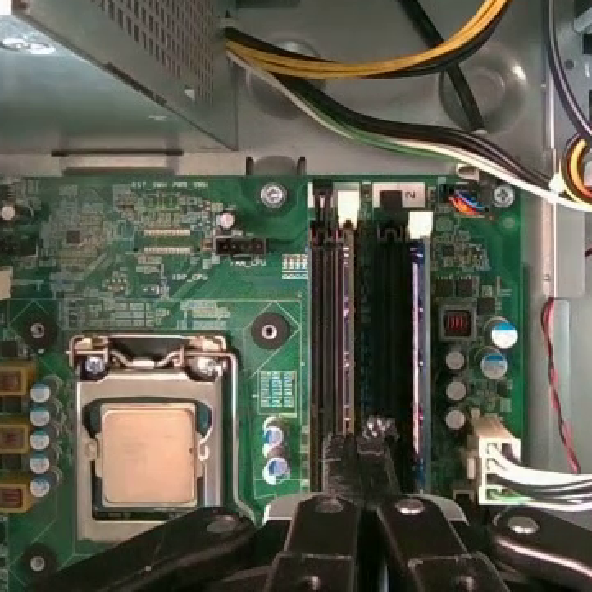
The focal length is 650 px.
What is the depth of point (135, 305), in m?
0.21
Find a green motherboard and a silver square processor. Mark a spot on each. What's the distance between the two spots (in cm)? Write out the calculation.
Green motherboard: pixel (169, 250), depth ≈ 20.8 cm
Silver square processor: pixel (150, 453), depth ≈ 20.2 cm
Offset in the image plane ≈ 6.3 cm
Depth offset = 20.8 − 20.2 = 0.6 cm
Total distance = √(offset in the image plane² + depth offset²) = √(6.3² + 0.6²) = 6.3 cm
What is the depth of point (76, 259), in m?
0.21
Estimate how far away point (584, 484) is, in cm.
15.9
